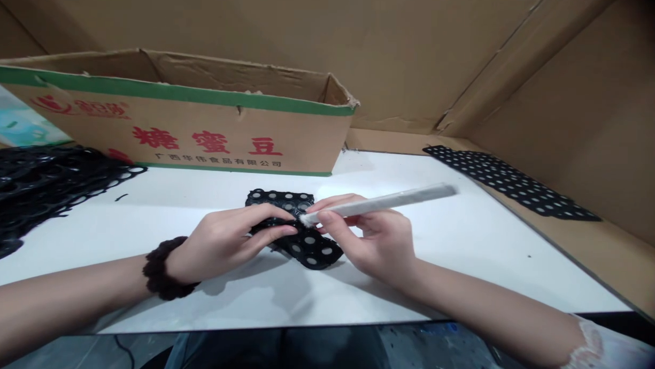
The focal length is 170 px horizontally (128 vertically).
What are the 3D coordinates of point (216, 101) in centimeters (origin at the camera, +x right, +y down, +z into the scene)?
(-13.2, -13.0, 19.3)

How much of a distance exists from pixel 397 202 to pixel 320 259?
114 mm

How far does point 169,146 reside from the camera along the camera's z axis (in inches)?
9.60

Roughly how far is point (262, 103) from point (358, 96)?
0.42 m

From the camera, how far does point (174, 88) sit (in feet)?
0.59

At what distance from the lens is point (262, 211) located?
132 millimetres

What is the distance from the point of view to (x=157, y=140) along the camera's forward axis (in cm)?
23.2

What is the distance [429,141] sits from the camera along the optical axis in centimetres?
56.6

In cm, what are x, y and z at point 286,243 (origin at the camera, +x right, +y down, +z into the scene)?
(-4.4, 8.4, 17.3)

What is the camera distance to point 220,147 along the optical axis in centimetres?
25.0

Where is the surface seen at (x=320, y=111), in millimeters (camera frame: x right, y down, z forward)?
(-10, -121, 216)

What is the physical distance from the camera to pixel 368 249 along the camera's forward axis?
12.8 cm

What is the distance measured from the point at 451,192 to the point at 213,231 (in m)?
0.15

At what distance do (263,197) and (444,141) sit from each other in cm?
62.2

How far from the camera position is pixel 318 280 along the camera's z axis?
17.6 cm

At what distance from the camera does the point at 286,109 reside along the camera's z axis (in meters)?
0.21

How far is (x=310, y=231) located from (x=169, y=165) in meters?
0.32
